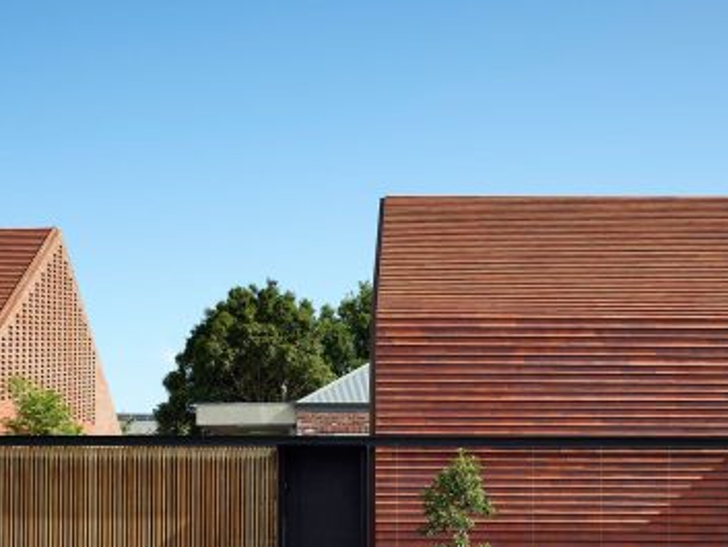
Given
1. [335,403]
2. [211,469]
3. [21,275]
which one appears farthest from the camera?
[335,403]

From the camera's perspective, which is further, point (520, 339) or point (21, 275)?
point (21, 275)

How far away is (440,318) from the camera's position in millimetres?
20987

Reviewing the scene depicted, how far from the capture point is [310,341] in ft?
214

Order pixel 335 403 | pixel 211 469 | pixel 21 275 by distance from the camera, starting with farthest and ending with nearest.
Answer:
pixel 335 403
pixel 21 275
pixel 211 469

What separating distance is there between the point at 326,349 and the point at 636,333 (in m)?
48.1

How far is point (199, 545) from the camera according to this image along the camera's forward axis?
20.4 m

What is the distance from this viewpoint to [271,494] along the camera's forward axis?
20.4m

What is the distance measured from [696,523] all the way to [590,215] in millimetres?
5265

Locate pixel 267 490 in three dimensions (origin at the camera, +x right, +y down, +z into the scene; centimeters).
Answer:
(-131, 294, 2040)

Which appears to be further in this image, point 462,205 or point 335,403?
point 335,403

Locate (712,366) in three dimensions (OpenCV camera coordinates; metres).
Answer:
(4.83, 1.29, 20.58)

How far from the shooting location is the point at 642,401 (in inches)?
813

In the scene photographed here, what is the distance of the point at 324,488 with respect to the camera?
67.9 feet

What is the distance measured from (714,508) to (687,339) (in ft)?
7.71

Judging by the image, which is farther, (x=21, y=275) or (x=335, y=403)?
(x=335, y=403)

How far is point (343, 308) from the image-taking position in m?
72.7

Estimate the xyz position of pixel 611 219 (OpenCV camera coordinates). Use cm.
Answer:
(381, -82, 2296)

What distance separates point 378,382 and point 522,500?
2.57 meters

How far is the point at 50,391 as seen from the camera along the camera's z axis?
82.2 feet

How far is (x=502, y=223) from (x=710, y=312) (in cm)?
377

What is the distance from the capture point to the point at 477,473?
62.2ft

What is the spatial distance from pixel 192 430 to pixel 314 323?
303 inches
